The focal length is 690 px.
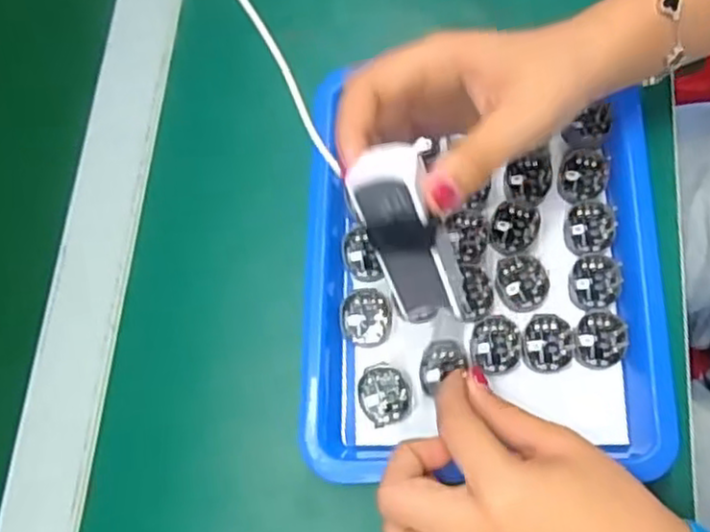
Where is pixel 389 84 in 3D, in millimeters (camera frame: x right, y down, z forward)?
(14, -72, 275)

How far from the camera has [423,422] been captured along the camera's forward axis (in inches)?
13.31

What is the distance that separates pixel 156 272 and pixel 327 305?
0.10 meters

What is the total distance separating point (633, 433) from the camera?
317mm

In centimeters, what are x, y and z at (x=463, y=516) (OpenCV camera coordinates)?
(4.3, 9.8, 26.7)

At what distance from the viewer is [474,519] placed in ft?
0.87

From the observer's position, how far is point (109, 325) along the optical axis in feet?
1.22

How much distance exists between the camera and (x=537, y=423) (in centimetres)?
29.2

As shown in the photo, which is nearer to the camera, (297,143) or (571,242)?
(571,242)

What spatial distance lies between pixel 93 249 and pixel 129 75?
0.360ft

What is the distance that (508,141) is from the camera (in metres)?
0.28

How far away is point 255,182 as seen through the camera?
402 mm

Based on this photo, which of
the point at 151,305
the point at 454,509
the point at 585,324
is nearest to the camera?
the point at 454,509

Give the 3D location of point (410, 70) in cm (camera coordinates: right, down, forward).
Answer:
(2.3, -7.9, 27.6)

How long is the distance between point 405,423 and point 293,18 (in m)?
0.26

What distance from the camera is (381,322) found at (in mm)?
353

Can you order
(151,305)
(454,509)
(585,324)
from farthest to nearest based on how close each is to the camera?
(151,305) > (585,324) > (454,509)

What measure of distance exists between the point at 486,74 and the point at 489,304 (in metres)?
0.12

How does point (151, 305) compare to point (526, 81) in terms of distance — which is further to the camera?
point (151, 305)

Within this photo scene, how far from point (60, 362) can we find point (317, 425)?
0.14m

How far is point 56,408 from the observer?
361 mm

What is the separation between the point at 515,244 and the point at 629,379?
0.289 feet

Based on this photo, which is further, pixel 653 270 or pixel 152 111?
pixel 152 111
